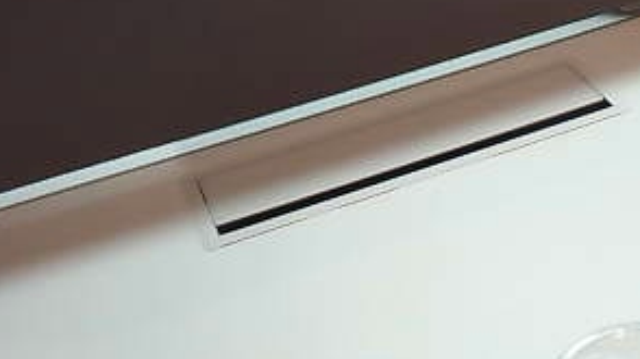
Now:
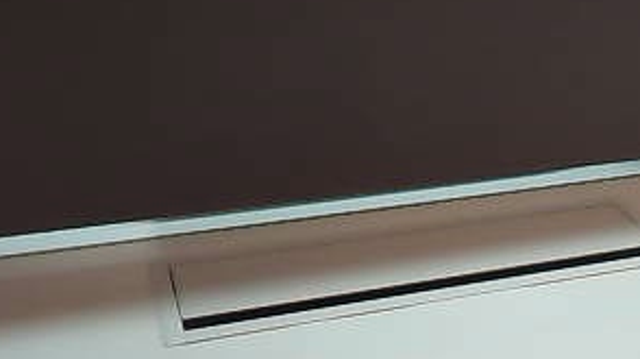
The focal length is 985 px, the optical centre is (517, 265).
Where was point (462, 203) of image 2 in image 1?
[435, 83]
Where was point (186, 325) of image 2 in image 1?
[220, 230]
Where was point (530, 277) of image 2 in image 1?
[497, 146]
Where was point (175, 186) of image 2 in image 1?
[188, 110]
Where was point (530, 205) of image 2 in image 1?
[494, 77]
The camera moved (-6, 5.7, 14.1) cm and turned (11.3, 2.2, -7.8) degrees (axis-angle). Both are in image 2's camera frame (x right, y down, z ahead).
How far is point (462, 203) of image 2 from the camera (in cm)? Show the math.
In image 1: (435, 83)
Lens distortion: small
Corrected for the turn = (435, 83) rotated by (-11.3, -2.2, 7.8) degrees = (411, 267)
Parallax in y = 267 − 203 = 64 px
Pixels from centre = 267 − 265 = 2 px
Depth = (focal length × move down − pixels from centre × move ahead) ÷ parallax = (985 × 5.7 − 2 × 14.1) ÷ 64 = (5614.5 − 28.2) ÷ 64 = 5586.3 ÷ 64 = 87.3 cm
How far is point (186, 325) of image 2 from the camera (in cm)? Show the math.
In image 1: (220, 230)
Lens distortion: small
Corrected for the turn = (220, 230) rotated by (-11.3, -2.2, 7.8) degrees = (170, 382)
Parallax in y = 382 − 325 = 57 px
Pixels from centre = 382 − 265 = 117 px
Depth = (focal length × move down − pixels from centre × move ahead) ÷ parallax = (985 × 5.7 − 117 × 14.1) ÷ 57 = (5614.5 − 1649.7) ÷ 57 = 3964.8 ÷ 57 = 69.6 cm
